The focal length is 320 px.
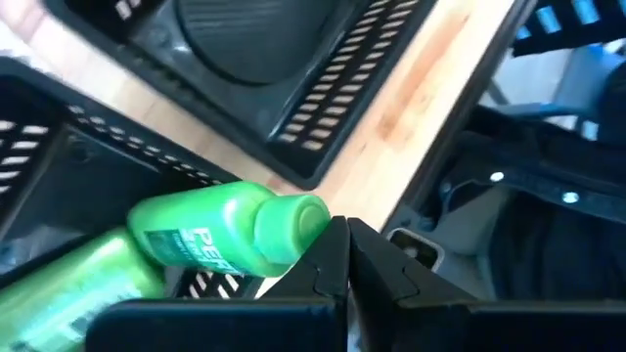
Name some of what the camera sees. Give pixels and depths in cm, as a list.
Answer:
- green bottle [230,230]: 10.0 cm

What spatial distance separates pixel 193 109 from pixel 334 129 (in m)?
0.063

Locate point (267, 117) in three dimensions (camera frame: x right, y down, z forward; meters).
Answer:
(-0.027, -0.035, 0.180)

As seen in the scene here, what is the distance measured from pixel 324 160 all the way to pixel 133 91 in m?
0.099

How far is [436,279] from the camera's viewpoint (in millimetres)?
63

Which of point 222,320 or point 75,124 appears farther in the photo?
point 75,124

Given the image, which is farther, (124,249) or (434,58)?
(434,58)

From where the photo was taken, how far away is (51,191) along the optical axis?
0.470ft

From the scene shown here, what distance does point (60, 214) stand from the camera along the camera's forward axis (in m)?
0.146

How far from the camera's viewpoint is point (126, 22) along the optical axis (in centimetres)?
13.3

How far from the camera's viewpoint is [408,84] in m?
0.226

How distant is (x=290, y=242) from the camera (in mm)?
92

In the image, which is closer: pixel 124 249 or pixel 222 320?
pixel 222 320

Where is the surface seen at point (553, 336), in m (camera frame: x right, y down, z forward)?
(0.027, 0.018, 0.036)

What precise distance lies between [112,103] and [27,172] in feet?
0.152

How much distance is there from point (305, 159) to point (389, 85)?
0.339 ft

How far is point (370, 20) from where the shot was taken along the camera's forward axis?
0.182 m

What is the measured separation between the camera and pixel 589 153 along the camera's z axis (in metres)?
0.387
